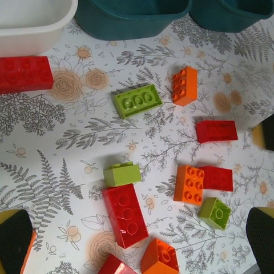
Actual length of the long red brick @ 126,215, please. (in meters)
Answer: Probably 0.062 m.
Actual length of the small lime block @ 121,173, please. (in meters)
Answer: Probably 0.043 m.
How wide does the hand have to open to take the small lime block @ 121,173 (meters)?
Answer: roughly 0.023 m
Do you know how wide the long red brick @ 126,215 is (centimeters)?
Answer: It measures about 3.4 cm.
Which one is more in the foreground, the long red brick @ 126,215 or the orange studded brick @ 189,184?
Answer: The closer one is the long red brick.
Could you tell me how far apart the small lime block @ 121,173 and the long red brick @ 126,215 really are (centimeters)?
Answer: About 4.6 cm apart.
